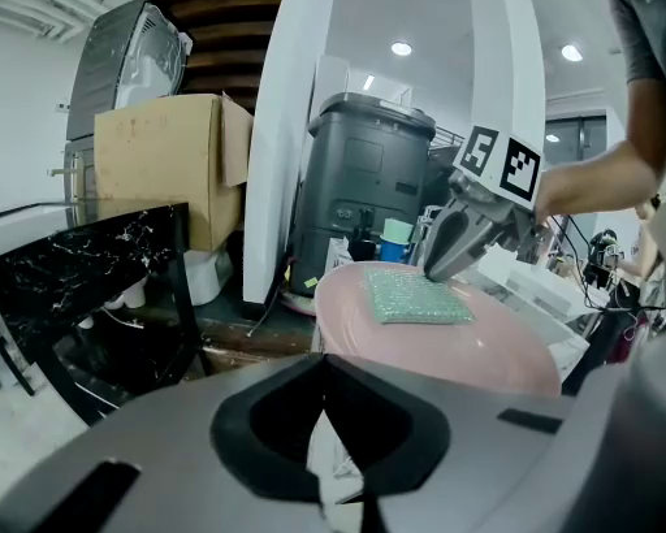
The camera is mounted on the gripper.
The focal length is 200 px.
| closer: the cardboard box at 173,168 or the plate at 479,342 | plate |
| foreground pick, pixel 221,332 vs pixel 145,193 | pixel 145,193 |
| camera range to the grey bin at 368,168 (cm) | 75.9 |
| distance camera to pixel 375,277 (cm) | 23.9 |
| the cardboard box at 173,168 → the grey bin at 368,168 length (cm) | 70.2 |
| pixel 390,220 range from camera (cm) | 48.0 |
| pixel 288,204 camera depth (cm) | 123.4 |
